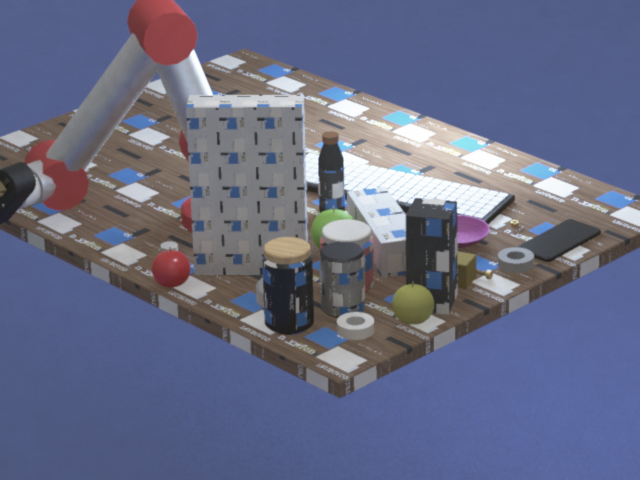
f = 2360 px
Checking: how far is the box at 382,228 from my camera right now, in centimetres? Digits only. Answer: 407
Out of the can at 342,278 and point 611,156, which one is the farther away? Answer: point 611,156
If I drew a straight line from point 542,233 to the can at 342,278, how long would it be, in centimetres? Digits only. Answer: 46
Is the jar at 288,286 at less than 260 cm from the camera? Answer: No
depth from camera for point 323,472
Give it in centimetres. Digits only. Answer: 523
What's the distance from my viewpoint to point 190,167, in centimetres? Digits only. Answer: 398
